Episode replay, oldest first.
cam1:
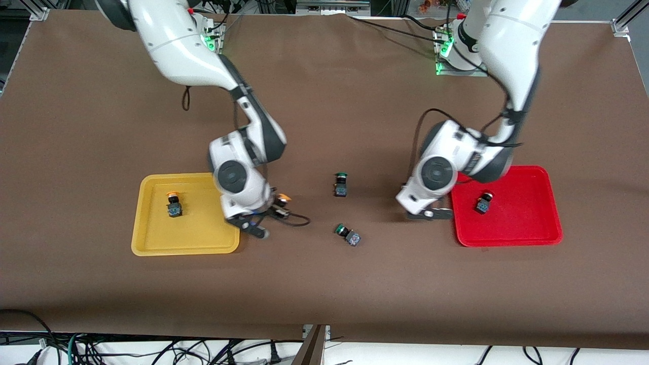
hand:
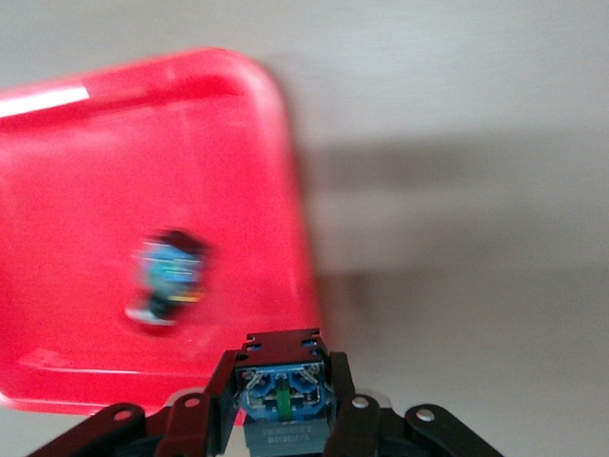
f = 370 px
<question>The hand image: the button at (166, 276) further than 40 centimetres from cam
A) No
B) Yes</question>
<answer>A) No</answer>
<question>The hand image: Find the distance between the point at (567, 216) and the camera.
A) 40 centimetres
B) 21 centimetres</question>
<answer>B) 21 centimetres</answer>
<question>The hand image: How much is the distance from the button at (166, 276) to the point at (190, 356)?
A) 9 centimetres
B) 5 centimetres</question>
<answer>A) 9 centimetres</answer>
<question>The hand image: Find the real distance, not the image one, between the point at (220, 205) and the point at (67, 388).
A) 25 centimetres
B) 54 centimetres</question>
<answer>A) 25 centimetres</answer>
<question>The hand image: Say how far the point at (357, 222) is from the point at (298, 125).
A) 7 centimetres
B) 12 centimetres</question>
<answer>A) 7 centimetres</answer>
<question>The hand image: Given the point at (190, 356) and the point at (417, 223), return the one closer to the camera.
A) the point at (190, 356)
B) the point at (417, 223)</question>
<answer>B) the point at (417, 223)</answer>
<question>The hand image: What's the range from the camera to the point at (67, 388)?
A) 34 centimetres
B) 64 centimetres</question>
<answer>A) 34 centimetres</answer>
